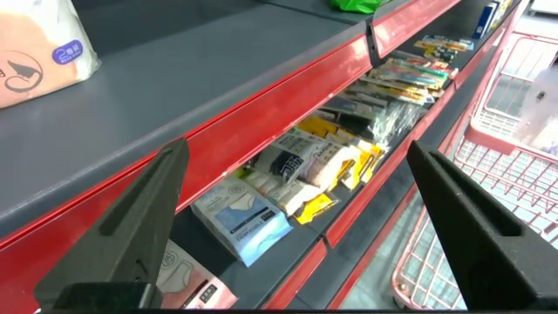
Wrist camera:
greater camera distance (the surface at [153, 42], the surface at [441, 92]):
The surface at [441, 92].
the surface at [189, 85] camera distance:
20.8 centimeters.
front-most of the surface at [149, 25], the surface at [446, 181]:
The surface at [446, 181].
the surface at [60, 151] range from camera:
15.9 centimeters.
